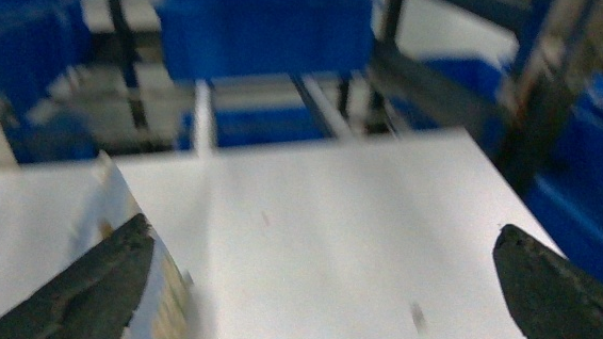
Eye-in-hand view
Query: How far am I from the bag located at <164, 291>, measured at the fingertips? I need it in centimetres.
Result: 24.0
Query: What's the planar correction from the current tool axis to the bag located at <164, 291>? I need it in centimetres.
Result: left 9.7, then down 17.8
